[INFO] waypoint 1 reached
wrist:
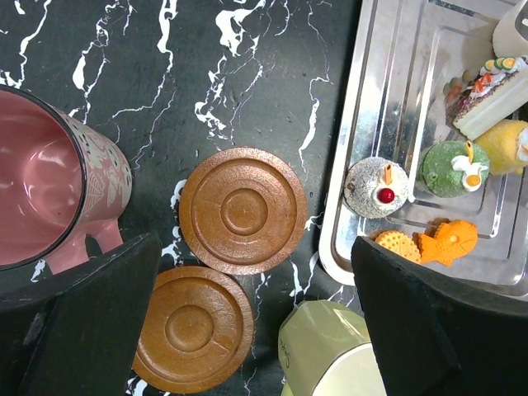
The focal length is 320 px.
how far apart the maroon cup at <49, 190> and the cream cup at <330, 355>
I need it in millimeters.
Approximately 235 millimeters
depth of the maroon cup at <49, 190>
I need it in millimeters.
Approximately 249 millimeters
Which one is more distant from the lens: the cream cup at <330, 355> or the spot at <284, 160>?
The spot at <284, 160>
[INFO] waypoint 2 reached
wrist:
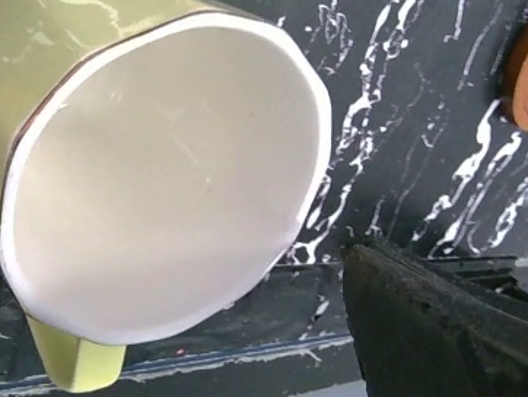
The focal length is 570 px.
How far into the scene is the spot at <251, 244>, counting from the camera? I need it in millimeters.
Approximately 141 millimeters
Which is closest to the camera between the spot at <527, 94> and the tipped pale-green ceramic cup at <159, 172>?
The tipped pale-green ceramic cup at <159, 172>
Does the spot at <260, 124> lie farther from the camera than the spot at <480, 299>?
Yep
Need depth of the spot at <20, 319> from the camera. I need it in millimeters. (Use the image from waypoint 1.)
Approximately 61 millimeters
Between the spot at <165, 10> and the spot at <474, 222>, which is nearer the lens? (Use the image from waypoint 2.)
The spot at <165, 10>
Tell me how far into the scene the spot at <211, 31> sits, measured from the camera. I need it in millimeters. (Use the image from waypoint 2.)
Approximately 116 millimeters
